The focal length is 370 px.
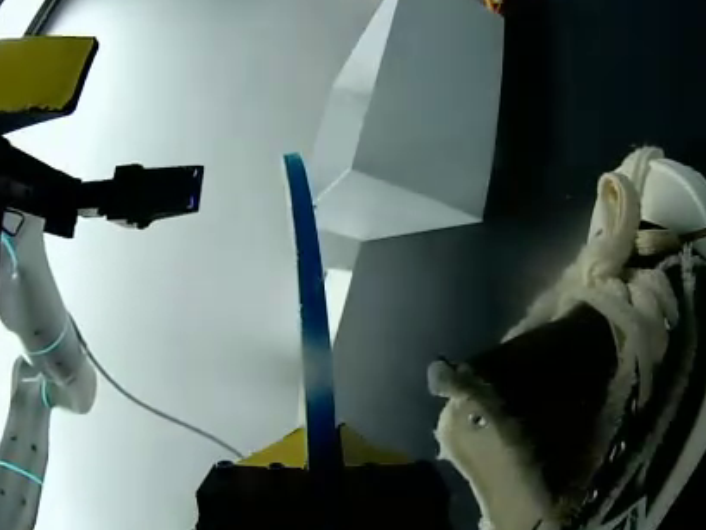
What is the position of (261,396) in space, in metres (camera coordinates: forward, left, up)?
(1.445, 0.387, -0.555)

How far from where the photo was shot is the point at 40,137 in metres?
1.16

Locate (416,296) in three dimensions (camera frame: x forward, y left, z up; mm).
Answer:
(434, -77, -37)

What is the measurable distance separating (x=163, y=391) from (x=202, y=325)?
0.35 metres

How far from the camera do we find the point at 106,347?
1.25 metres

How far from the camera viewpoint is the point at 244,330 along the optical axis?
4.645 ft

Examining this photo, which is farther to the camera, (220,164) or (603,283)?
(220,164)

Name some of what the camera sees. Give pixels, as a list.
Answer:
- insole (311, 340)

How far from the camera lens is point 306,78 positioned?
1.41 metres

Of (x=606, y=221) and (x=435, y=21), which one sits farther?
(x=435, y=21)

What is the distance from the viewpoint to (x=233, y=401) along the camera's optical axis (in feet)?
4.64

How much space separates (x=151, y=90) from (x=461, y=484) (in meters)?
1.70

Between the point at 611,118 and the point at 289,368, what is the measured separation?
145.8 cm

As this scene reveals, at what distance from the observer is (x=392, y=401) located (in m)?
0.41

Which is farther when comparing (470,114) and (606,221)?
(470,114)

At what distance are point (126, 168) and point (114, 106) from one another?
159.7 cm

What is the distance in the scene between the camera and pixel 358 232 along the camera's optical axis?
0.60 metres

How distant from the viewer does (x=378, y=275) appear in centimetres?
57.5
